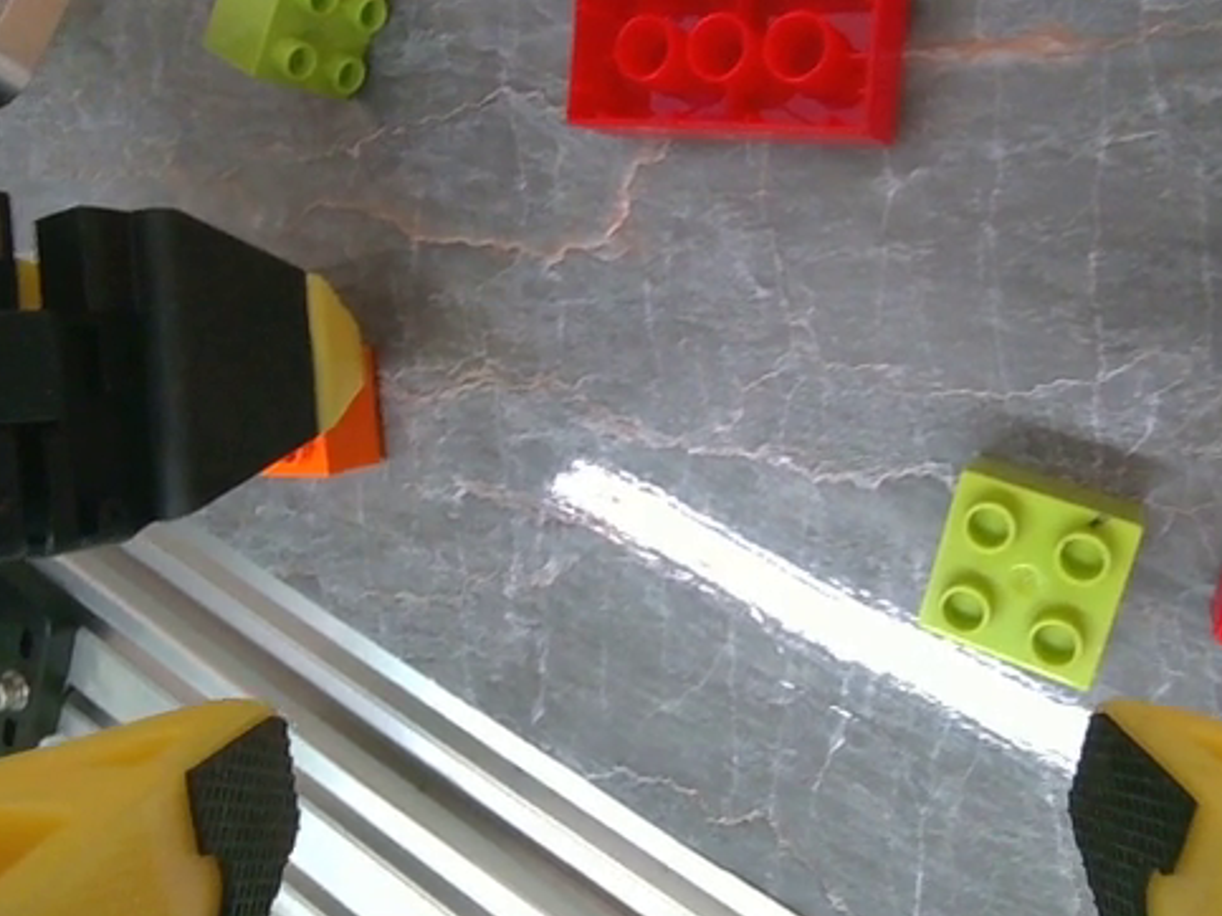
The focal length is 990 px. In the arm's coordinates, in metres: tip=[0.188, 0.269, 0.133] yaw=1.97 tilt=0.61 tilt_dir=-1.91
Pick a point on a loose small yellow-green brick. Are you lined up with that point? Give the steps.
Loose small yellow-green brick: pixel (1030, 573)
Going straight down, the gripper lands at: (930, 537)
Gap right in the image ≈ 0.018 m
Gap up in the image ≈ -0.004 m
Image right, in the arm's axes = (cos(yaw), sin(yaw)) = (cos(1.97), sin(1.97)) = (-0.389, 0.921)
Image up, in the arm's axes = (-sin(yaw), cos(yaw)) = (-0.921, -0.389)
Move = gap right × image right + gap up × image up = 0.018 × (-0.389, 0.921) + (-0.004) × (-0.921, -0.389) = (-0.003, 0.018) m
New position = tip + move = (0.188, 0.269) + (-0.003, 0.018) = (0.185, 0.287) m
Length of the move = √((-0.003)² + 0.018²) = 0.018 m
Lined up (within 0.02 m)? 0.018 < 0.02, so yes
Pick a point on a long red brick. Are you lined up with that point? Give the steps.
Long red brick: pixel (737, 46)
Going straight down, the gripper lands at: (930, 537)
Gap right in the image ≈ -0.038 m
Gap up in the image ≈ 0.093 m
Image right, in the arm's axes = (cos(yaw), sin(yaw)) = (cos(1.97), sin(1.97)) = (-0.389, 0.921)
Image up, in the arm's axes = (-sin(yaw), cos(yaw)) = (-0.921, -0.389)
Move = gap right × image right + gap up × image up = -0.038 × (-0.389, 0.921) + 0.093 × (-0.921, -0.389) = (-0.071, -0.071) m
New position = tip + move = (0.188, 0.269) + (-0.071, -0.071) = (0.117, 0.198) m
Length of the move = √((-0.071)² + (-0.071)²) = 0.100 m
Lined up (within 0.02 m)? 0.100 ≥ 0.02, so no
